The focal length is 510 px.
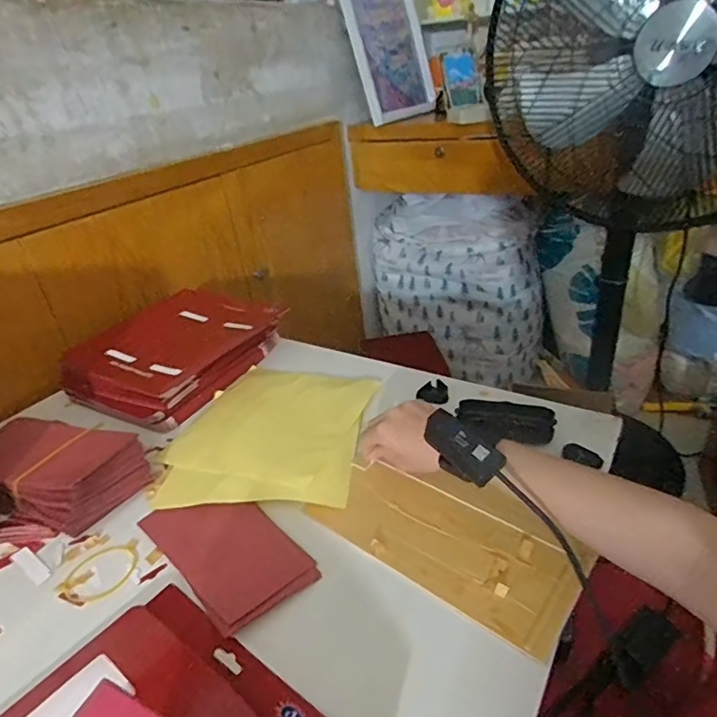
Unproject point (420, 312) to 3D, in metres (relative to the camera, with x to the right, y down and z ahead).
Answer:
(0.187, -0.139, 1.526)

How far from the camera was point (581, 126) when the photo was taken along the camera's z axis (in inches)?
30.58

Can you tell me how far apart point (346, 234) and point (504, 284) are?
469 millimetres

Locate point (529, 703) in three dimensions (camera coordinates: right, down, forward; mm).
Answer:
(120, 241, 352)

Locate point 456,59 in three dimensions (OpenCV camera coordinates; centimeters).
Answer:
(25.9, -79.0, 134.4)

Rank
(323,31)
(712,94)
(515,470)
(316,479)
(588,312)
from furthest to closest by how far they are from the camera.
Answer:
(588,312), (323,31), (712,94), (316,479), (515,470)

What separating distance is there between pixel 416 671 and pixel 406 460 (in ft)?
0.600

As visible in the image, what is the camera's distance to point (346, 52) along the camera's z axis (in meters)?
1.284

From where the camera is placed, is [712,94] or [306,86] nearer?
[712,94]

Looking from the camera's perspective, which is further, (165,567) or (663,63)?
(663,63)

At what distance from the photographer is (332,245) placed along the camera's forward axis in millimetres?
1456

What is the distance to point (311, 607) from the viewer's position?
1.425 feet

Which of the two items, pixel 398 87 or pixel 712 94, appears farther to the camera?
pixel 398 87

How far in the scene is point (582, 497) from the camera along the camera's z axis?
15.62 inches

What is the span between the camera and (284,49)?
114.5 centimetres

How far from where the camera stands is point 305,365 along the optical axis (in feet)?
2.572

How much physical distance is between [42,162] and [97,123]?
0.389 ft

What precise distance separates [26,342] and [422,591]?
65.4cm

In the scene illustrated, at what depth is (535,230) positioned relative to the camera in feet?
4.461

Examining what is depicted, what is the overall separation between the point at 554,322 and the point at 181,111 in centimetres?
109.4

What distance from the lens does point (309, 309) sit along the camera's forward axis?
56.13 inches

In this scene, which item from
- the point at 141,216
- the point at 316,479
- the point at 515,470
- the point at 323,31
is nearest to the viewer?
the point at 515,470

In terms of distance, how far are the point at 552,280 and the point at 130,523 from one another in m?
1.238
